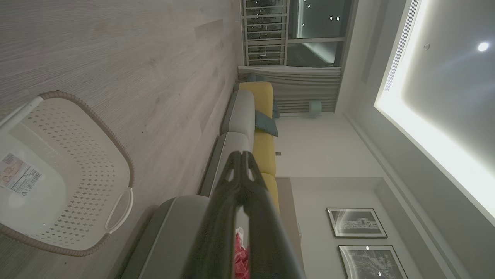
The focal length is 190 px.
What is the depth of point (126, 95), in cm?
70.2
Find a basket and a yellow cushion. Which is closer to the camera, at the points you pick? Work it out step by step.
Basket: pixel (67, 177), depth ≈ 46.1 cm
Yellow cushion: pixel (260, 87), depth ≈ 335.6 cm
Compare the depths: 46.1 < 335.6
Answer: basket
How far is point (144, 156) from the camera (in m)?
0.807
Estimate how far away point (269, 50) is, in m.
4.245
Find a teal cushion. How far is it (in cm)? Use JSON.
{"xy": [263, 122], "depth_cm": 321.2}
